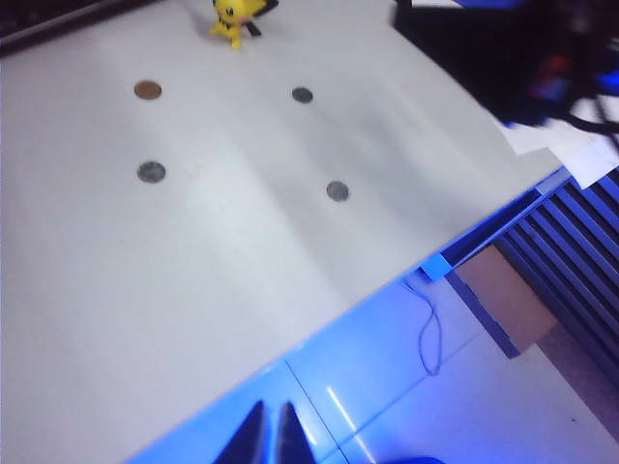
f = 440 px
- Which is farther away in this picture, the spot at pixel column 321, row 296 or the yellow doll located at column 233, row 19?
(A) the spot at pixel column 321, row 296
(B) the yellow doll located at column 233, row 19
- B
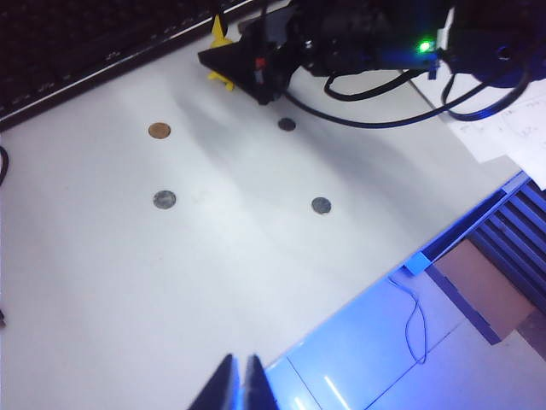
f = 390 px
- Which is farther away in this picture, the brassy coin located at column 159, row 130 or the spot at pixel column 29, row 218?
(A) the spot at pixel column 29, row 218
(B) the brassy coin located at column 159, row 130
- B
